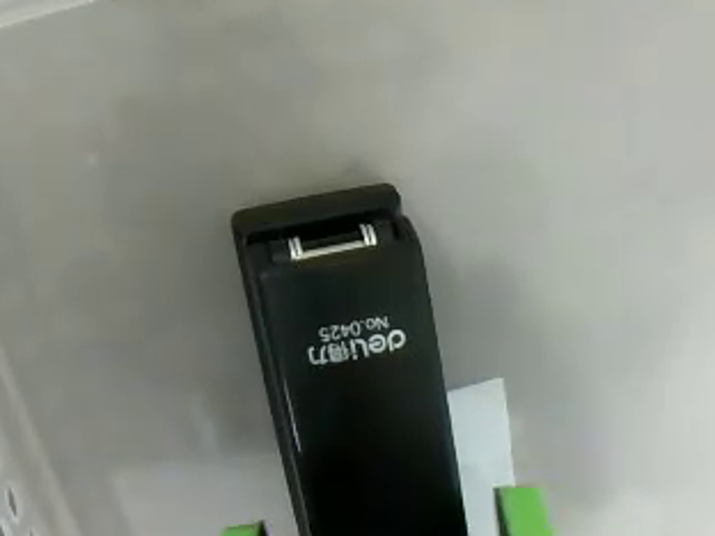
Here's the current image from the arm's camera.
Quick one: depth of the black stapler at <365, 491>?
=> 0.147 meters
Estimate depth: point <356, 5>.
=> 0.160 meters
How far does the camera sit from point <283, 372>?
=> 0.142 meters
